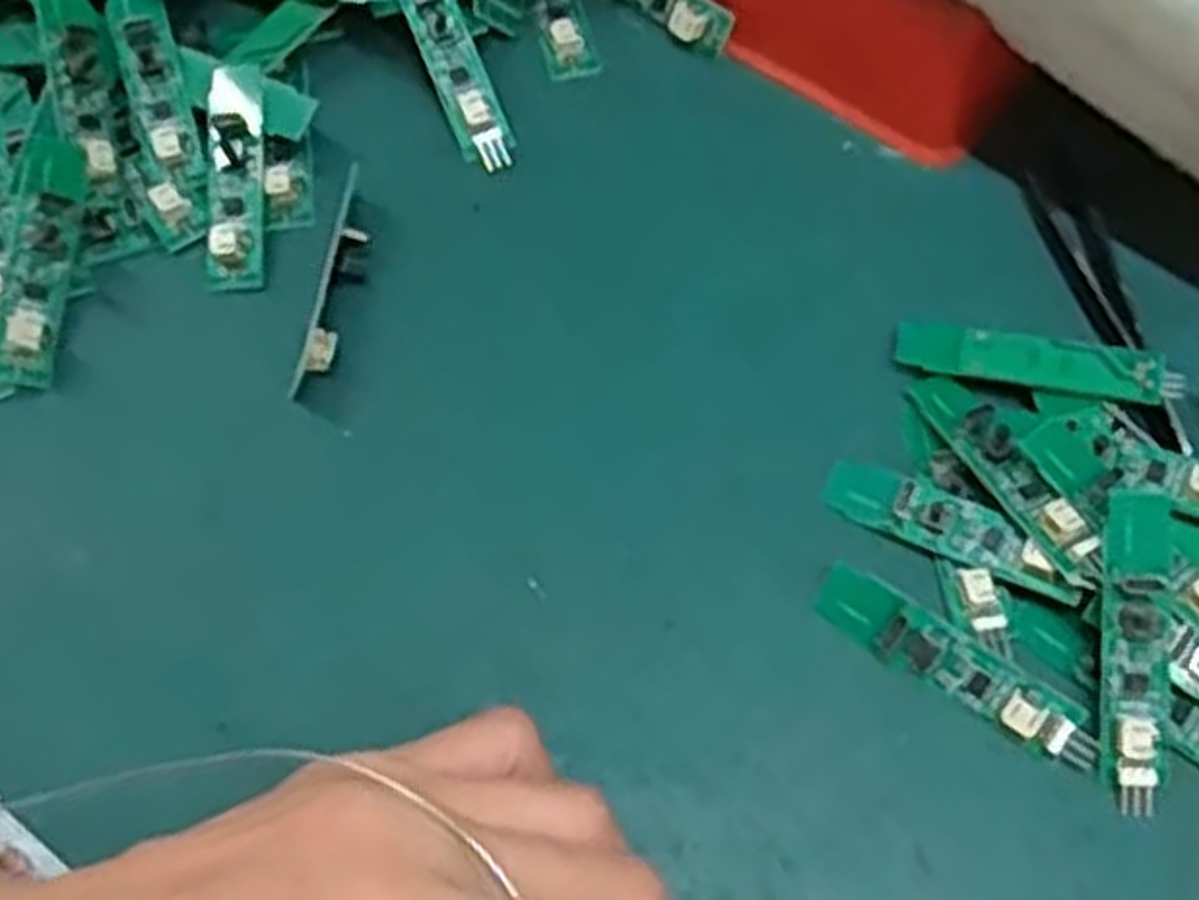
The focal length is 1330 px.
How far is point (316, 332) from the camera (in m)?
0.325
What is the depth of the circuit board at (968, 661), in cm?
29.5
